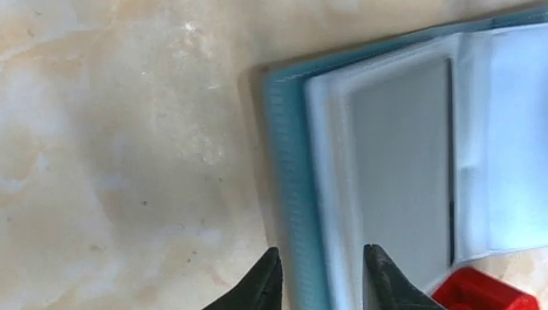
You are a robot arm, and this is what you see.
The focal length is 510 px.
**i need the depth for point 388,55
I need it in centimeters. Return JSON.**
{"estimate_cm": 16.1}

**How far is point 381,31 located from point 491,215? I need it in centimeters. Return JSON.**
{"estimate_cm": 8.8}

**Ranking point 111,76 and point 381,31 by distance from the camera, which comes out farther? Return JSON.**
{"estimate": "point 381,31"}

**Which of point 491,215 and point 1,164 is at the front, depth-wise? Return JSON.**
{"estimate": "point 1,164"}

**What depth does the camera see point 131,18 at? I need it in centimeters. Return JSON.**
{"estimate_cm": 13.1}

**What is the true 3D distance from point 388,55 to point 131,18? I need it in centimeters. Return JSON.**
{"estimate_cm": 7.7}

